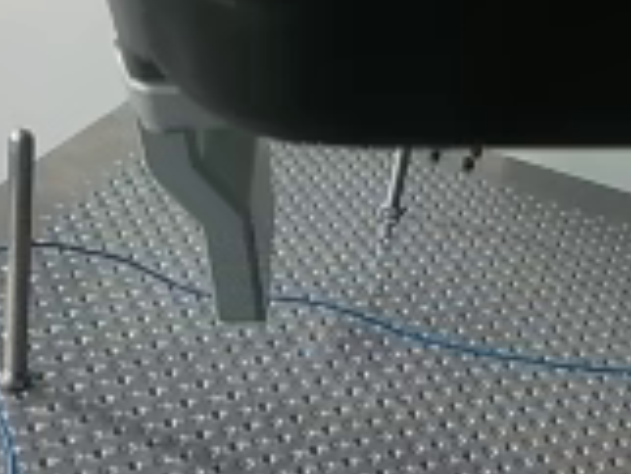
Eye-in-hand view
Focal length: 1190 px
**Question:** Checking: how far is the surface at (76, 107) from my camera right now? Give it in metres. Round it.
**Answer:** 1.75 m

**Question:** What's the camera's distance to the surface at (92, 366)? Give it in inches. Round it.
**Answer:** 28 in

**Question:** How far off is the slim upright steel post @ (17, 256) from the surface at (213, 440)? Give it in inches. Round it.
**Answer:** 6 in

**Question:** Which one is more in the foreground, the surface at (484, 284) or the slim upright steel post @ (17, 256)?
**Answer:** the slim upright steel post @ (17, 256)

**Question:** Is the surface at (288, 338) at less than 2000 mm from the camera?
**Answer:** yes

